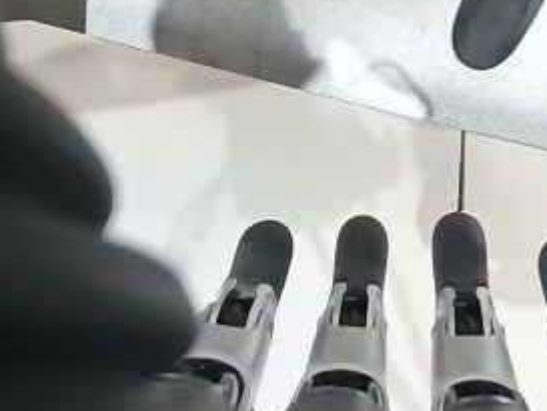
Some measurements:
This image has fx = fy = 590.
- the surface at (427, 147) z-depth: 0.42m
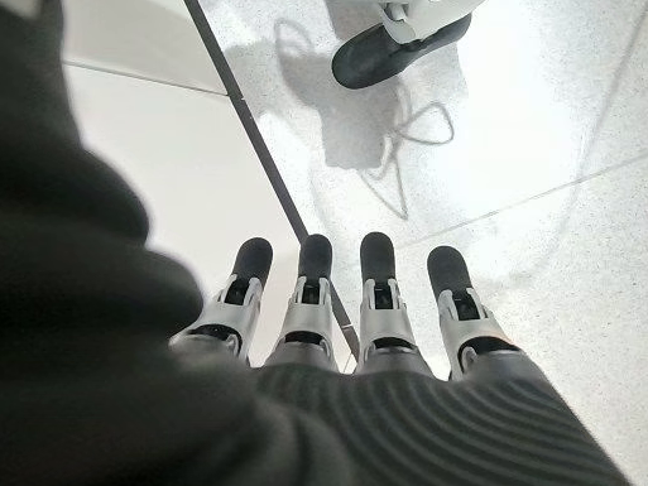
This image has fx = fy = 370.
- the surface at (190, 152) z-depth: 0.38m
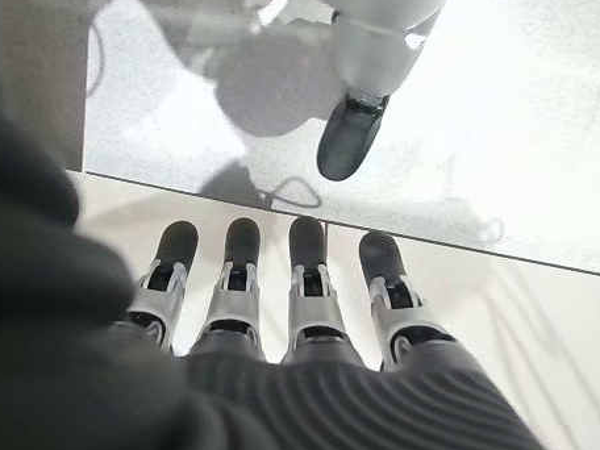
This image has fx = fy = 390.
- the surface at (242, 175) z-depth: 0.57m
